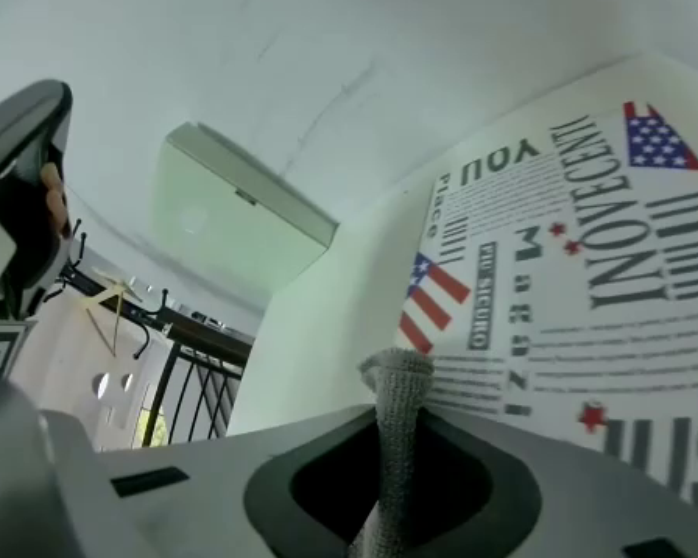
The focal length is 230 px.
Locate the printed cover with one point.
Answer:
(631, 289)

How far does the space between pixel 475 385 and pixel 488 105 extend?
304 mm

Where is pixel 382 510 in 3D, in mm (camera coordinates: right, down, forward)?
(9, 100, 75)

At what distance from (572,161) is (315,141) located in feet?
1.067

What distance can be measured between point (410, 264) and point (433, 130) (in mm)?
189

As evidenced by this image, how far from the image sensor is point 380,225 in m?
0.316

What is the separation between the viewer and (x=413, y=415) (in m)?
0.084

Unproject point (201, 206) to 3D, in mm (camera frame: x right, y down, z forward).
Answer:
(-270, -131, 405)

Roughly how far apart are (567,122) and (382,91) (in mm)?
217

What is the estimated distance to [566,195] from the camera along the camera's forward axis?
3.39 inches

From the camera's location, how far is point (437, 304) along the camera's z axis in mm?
126

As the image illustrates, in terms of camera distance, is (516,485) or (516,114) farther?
(516,114)

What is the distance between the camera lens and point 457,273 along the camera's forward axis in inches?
4.91

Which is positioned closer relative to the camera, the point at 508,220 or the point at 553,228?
the point at 553,228

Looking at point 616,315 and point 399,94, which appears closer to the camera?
point 616,315

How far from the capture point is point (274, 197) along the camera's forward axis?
40.0 cm

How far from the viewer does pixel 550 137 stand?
10.8 centimetres

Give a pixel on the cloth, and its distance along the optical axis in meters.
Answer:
[385, 508], 0.075 meters

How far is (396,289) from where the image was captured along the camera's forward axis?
22.2cm
